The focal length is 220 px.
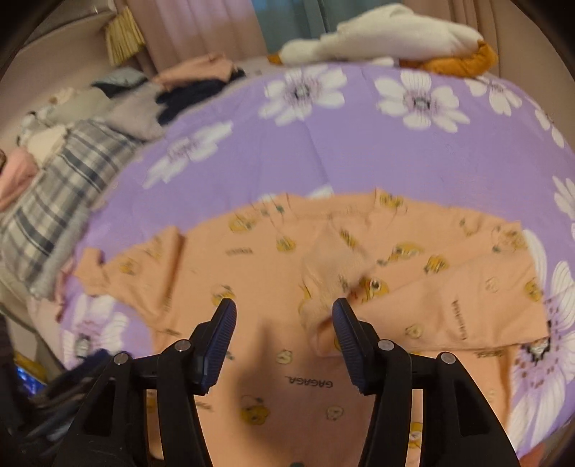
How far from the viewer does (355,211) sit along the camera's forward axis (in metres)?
0.225

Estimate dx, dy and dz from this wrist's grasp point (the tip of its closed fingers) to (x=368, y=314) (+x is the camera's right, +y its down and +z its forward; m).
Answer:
(0.059, 0.013, 0.022)

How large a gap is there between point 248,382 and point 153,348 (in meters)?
0.111

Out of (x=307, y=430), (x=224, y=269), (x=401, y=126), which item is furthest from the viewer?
(x=401, y=126)

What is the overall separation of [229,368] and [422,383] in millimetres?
148

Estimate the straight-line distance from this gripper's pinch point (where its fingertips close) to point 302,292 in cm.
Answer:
6.2

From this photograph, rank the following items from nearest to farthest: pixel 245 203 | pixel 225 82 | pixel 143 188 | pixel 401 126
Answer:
pixel 245 203
pixel 401 126
pixel 143 188
pixel 225 82

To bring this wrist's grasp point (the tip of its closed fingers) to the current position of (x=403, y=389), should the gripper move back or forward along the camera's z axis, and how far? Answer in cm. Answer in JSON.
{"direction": "back", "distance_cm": 7.7}

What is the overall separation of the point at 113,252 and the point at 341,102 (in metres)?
0.555

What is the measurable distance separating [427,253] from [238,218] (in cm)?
21.3

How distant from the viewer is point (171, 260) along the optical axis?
238 millimetres

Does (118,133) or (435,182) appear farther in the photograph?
(118,133)

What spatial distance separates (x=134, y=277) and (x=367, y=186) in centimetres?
30.3

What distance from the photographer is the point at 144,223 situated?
33.3cm

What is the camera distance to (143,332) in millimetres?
202

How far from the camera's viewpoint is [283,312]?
18.2 cm

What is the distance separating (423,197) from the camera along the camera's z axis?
0.723ft

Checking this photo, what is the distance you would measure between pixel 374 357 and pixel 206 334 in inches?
2.71

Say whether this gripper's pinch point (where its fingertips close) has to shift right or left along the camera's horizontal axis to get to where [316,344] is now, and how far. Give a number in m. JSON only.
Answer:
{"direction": "right", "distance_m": 0.020}

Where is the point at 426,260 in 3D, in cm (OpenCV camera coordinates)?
(12.7, 1.3, 17.4)

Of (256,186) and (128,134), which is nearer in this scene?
(256,186)

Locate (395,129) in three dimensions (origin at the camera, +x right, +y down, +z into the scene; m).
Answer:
(0.191, -0.208, 0.320)

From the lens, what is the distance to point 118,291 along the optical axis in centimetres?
20.1

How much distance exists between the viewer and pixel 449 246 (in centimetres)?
17.5

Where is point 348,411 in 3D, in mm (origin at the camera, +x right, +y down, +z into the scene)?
(43, 115, 120)

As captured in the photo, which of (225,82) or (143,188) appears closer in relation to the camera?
(143,188)

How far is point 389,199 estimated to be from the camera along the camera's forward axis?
0.724ft
